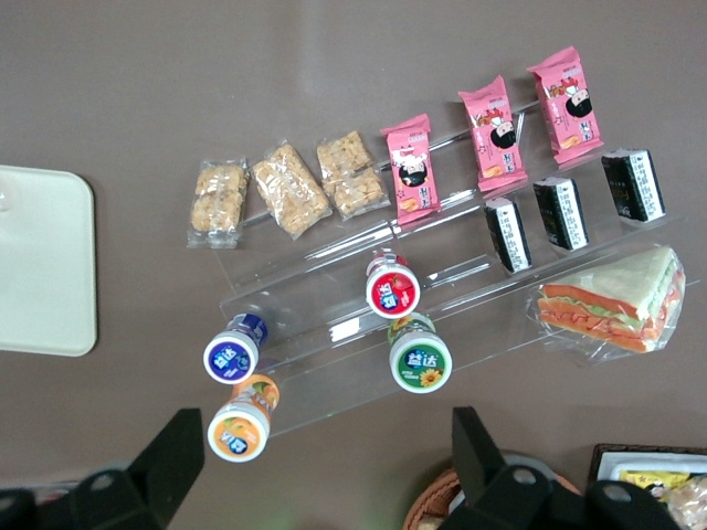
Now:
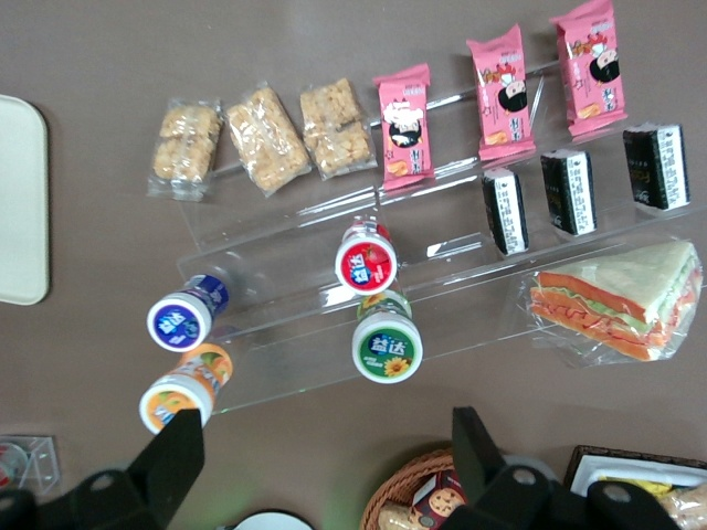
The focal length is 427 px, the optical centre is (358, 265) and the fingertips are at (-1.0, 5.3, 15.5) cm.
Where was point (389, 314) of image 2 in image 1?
[418, 332]
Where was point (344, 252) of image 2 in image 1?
[373, 282]
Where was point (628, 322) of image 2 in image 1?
[624, 321]
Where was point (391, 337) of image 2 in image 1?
[424, 351]
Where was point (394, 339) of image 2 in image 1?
[427, 353]
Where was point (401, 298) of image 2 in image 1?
[425, 318]
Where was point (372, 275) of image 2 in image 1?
[399, 300]
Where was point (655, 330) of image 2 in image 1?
[648, 325]
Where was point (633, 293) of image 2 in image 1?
[625, 295]
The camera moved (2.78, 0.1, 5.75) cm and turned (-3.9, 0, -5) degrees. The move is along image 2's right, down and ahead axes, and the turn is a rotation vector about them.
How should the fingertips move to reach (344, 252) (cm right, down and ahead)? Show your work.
Match in image 1: (373, 282)
Lens distortion: small
With the camera's turn undone = (373, 282) rotated by (3.9, 0, 5) degrees = (373, 254)
Shift in x = 373 - 344 = 29 px
Pixels from centre = 373 - 358 = 15 px
Depth = (focal length * move right - pixels from centre * move ahead) / shift = (427 * 2.78 - 15 * 5.75) / 29 = (1187.06 - 86.25) / 29 = 1100.81 / 29 = 38.0 cm
Right of the camera = (x - centre x) * depth / focal length = (344 - 358) * 38.0 / 427 = -1.2 cm
Down from the camera = (y - centre y) * depth / focal length = (252 - 265) * 38.0 / 427 = -1.2 cm
From the fingertips = (right, down, depth) - fingertips = (-1.2, -1.2, 38.0) - (-1.0, 5.3, 15.5) = (-0.2, -6.5, 22.5) cm
Is that point where the fingertips would close? no
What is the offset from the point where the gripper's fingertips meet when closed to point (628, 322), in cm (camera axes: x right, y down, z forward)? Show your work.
Match in image 1: (624, 321)
Lens distortion: small, but the point shifts too little to triangulate reliably
Depth: about 31.1 cm
Right of the camera: about 19.9 cm
Down from the camera: about 4.2 cm
From the fingertips = (right, down, depth) - fingertips = (19.9, 4.2, 31.1) - (-1.0, 5.3, 15.5) = (20.9, -1.1, 15.6) cm
Is that point where the fingertips would close? no
